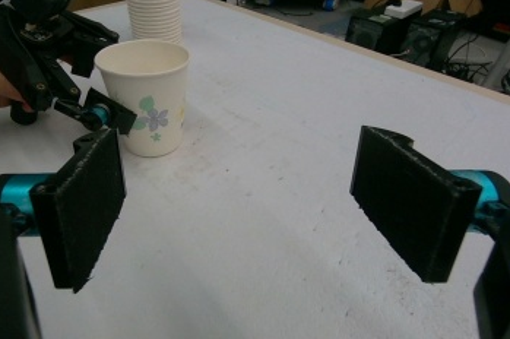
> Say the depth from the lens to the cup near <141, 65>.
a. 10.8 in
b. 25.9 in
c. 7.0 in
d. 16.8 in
a. 10.8 in
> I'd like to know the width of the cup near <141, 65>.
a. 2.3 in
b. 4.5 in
a. 2.3 in
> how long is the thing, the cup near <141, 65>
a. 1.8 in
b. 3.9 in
b. 3.9 in
